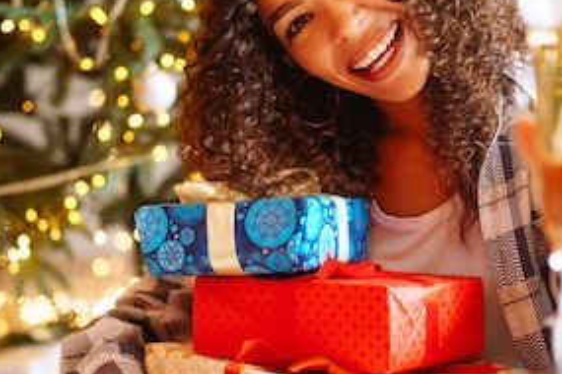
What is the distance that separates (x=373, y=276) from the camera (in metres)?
0.99

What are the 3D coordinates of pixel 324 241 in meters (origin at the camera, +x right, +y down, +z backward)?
(0.04, 0.05, -1.03)

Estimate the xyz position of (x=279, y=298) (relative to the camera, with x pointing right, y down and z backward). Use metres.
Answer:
(0.00, 0.10, -1.00)

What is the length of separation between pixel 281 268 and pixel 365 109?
0.36 meters

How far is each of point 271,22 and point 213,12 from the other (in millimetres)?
70

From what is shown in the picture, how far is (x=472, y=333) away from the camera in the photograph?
1.03m

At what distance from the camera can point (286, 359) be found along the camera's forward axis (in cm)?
100

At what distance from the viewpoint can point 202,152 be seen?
1.34 meters

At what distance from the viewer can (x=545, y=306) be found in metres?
1.04

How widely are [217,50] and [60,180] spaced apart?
34.9 inches

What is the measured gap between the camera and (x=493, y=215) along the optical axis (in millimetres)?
1065

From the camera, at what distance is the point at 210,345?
1063 mm

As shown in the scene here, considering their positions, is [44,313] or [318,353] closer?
[318,353]

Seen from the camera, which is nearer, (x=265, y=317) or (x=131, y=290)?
(x=265, y=317)

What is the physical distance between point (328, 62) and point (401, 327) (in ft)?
1.13

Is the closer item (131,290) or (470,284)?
(470,284)

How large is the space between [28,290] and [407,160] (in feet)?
4.65

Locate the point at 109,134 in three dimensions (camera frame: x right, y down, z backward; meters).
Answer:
(-0.31, -0.09, -2.07)

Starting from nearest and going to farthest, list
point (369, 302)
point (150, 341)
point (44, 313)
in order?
1. point (369, 302)
2. point (150, 341)
3. point (44, 313)

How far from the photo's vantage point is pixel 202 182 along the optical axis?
1.28m

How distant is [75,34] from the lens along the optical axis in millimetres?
2120

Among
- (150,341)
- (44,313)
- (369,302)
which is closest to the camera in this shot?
(369,302)

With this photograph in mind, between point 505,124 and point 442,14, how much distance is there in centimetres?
14
